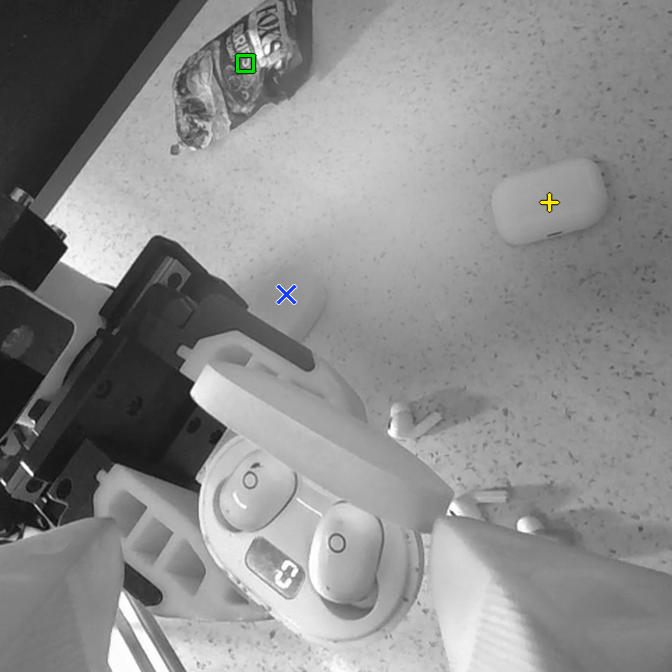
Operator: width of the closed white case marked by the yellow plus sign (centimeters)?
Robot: 4.3
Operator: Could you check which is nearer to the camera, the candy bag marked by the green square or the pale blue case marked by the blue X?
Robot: pale blue case
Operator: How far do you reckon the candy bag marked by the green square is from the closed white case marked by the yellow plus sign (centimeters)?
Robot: 28.9
